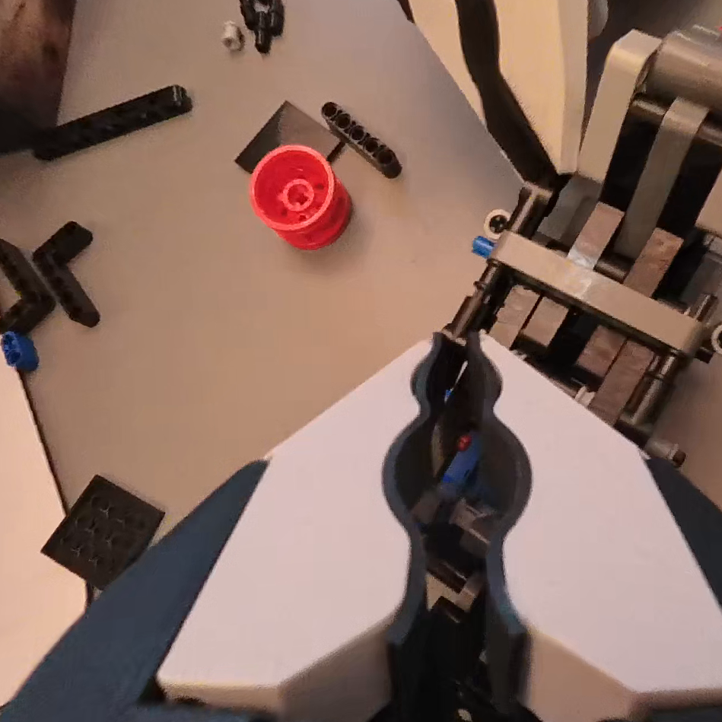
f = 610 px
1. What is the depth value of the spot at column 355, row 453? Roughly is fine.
Approx. 10 centimeters
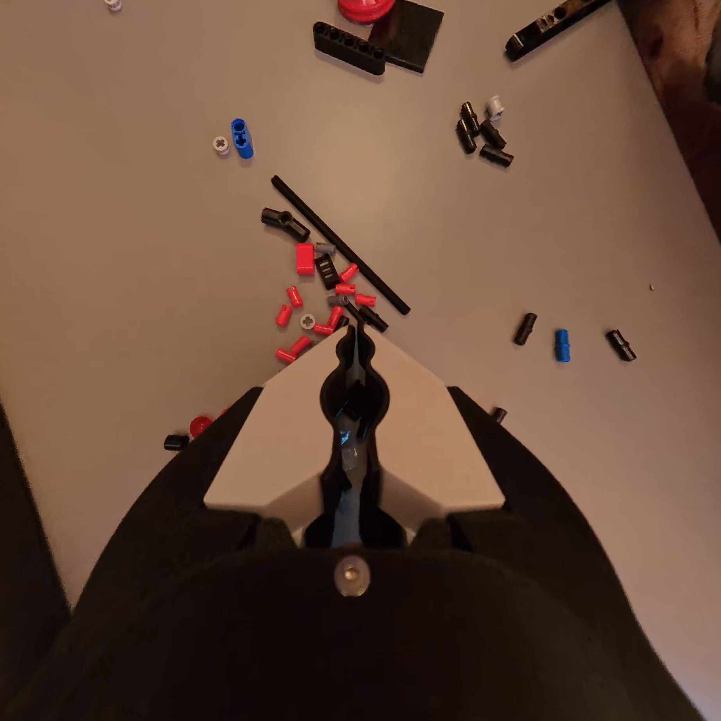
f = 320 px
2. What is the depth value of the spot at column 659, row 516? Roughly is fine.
Approx. 15 centimeters
